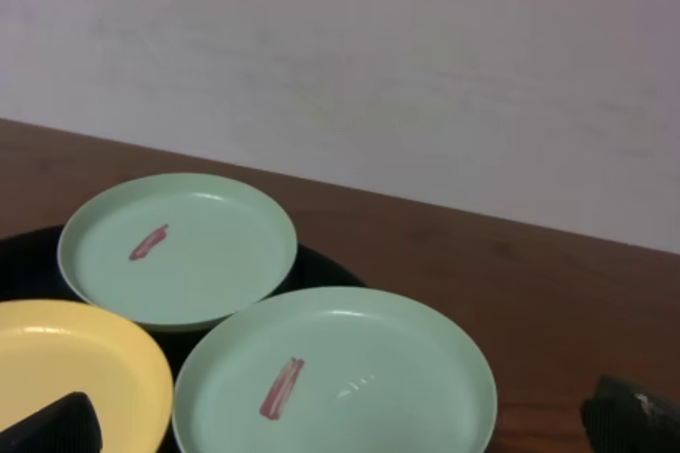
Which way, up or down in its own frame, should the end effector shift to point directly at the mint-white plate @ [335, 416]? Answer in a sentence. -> To aim directly at the mint-white plate @ [335, 416], the end effector must shift, in its own frame, down.
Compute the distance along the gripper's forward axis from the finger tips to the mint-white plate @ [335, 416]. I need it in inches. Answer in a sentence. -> Projected onto the approach axis, the distance from the fingertips to the mint-white plate @ [335, 416] comes to 6.2in.
